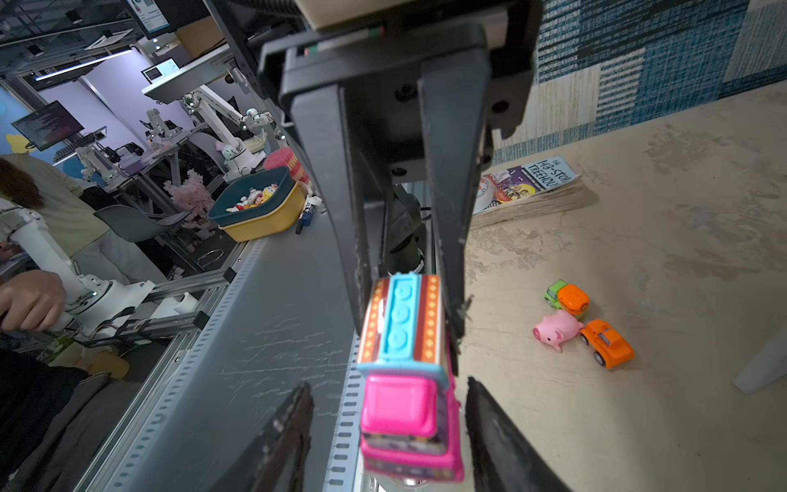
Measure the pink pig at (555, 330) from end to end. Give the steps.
True size ≈ 4.3 cm
Endpoints: (544, 343), (570, 313)
Apparent size = √((570 − 544)² + (343 − 313)²) = 40 px
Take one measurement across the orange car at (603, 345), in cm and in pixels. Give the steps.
True size ≈ 3.2 cm
Endpoints: (593, 353), (619, 334)
Apparent size = √((619 − 593)² + (353 − 334)²) = 32 px
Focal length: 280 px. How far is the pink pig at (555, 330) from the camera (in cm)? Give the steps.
Distance = focal length × true size ÷ apparent size = 280 × 4.3 ÷ 40 = 30.1 cm
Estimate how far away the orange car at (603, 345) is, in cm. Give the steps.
Distance = focal length × true size ÷ apparent size = 280 × 3.2 ÷ 32 = 28.0 cm
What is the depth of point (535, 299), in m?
0.370
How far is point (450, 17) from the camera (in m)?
0.091
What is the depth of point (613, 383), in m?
0.279
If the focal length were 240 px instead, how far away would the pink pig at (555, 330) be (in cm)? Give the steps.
Distance = focal length × true size ÷ apparent size = 240 × 4.3 ÷ 40 = 25.8 cm
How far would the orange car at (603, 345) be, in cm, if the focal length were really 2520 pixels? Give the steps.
Distance = focal length × true size ÷ apparent size = 2520 × 3.2 ÷ 32 = 252.0 cm
